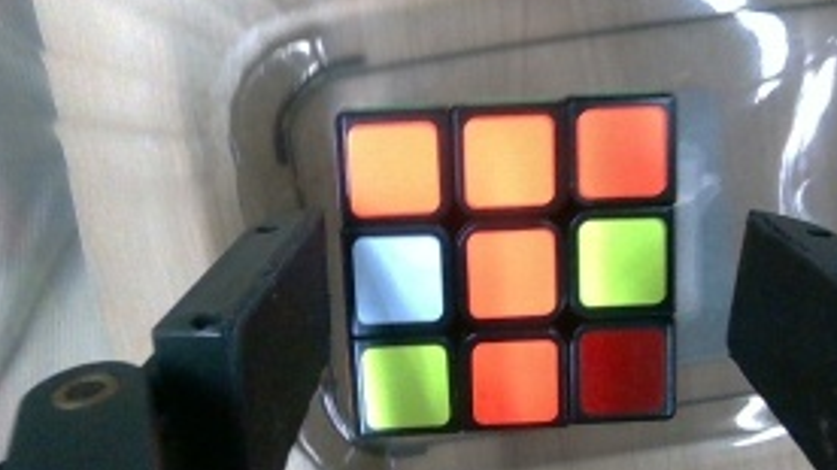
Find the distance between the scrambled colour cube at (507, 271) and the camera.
roughly 4.5in
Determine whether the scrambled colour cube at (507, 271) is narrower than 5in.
yep
